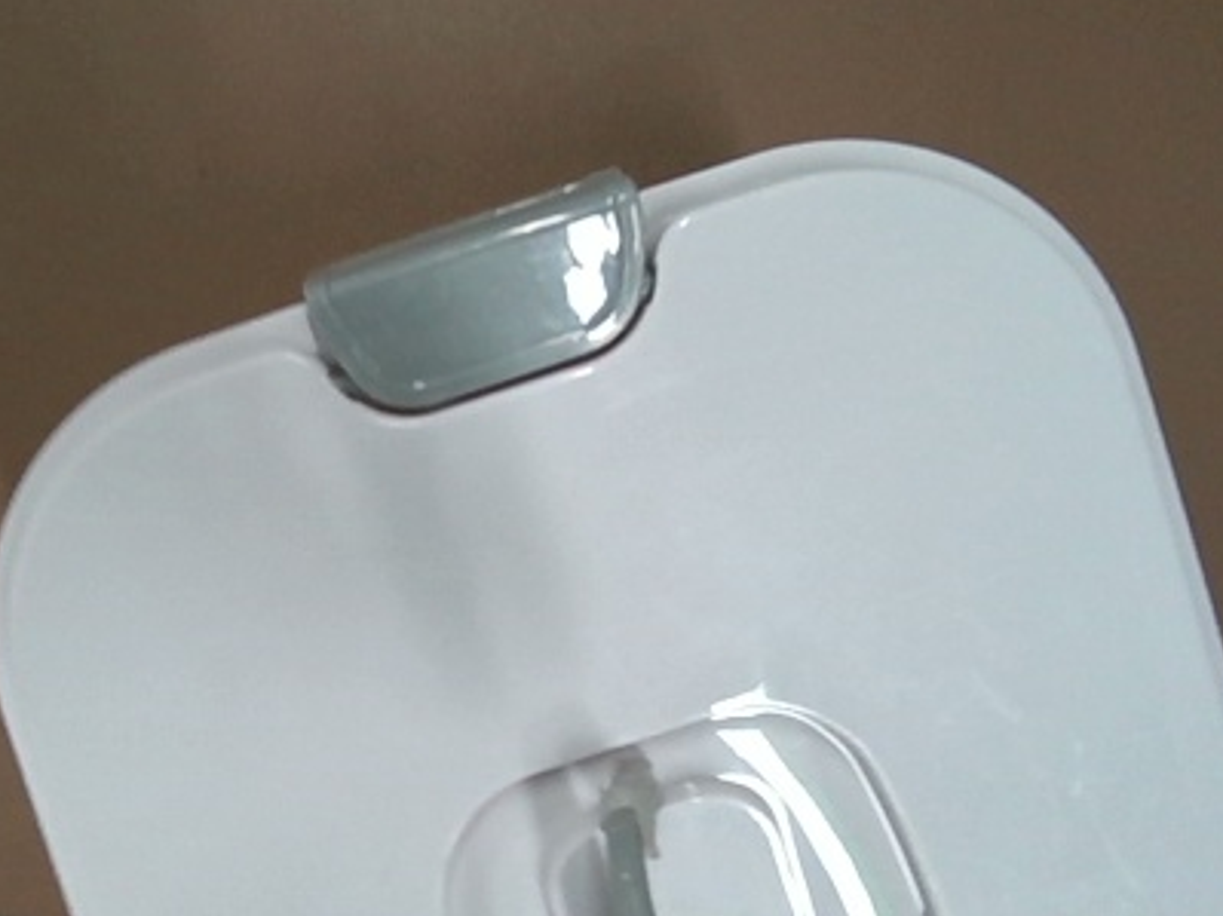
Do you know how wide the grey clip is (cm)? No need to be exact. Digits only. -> 3
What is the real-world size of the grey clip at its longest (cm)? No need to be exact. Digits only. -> 6
